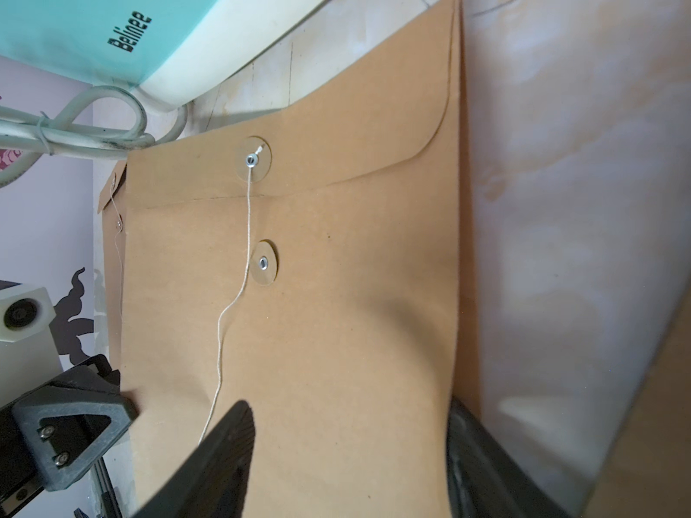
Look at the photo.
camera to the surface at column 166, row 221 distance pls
Somewhere near 8.4 inches.

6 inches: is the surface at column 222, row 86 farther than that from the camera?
yes

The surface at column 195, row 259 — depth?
Roughly 7.9 inches.

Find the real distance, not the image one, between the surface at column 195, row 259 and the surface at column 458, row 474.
7.4 inches or so.

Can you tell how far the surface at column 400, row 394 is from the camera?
The depth is 4.3 inches.

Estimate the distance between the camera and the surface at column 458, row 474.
About 3.3 inches.

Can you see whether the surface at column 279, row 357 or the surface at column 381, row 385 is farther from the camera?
The surface at column 279, row 357.

